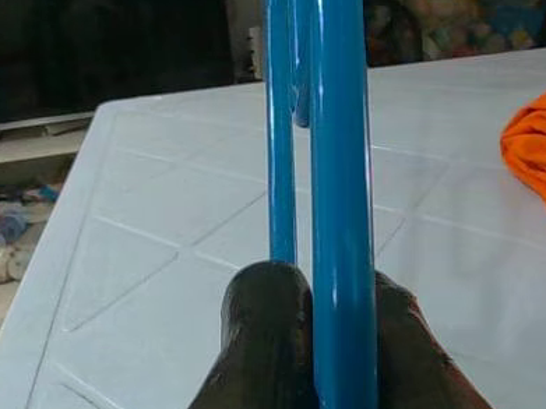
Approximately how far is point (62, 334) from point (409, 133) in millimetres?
347

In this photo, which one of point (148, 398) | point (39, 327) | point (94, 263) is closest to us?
point (148, 398)

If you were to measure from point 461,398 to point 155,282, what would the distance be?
0.842ft

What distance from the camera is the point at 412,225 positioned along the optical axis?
13.51 inches

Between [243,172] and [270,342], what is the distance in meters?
0.387

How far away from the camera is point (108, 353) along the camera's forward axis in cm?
24.8

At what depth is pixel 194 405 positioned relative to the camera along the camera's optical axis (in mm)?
65

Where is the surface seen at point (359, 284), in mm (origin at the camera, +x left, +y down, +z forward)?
(-10, 9, 63)

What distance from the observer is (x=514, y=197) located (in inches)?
14.48

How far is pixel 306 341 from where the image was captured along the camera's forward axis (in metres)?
0.069

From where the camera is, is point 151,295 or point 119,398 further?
point 151,295

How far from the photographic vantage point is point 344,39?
2.75 inches

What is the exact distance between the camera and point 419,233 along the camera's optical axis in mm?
333

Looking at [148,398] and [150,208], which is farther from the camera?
[150,208]

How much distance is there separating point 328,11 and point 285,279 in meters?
0.036

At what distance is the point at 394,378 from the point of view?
0.209ft

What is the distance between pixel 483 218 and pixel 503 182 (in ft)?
0.201

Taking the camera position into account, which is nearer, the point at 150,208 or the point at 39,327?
the point at 39,327

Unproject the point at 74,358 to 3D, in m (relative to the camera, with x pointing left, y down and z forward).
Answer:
(0.086, 0.067, 0.248)

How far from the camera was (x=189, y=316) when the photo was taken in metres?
0.271

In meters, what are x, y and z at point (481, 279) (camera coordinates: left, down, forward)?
(-0.104, 0.038, 0.283)

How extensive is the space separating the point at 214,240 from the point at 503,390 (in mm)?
187

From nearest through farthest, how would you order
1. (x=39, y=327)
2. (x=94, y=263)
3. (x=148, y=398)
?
(x=148, y=398) < (x=39, y=327) < (x=94, y=263)
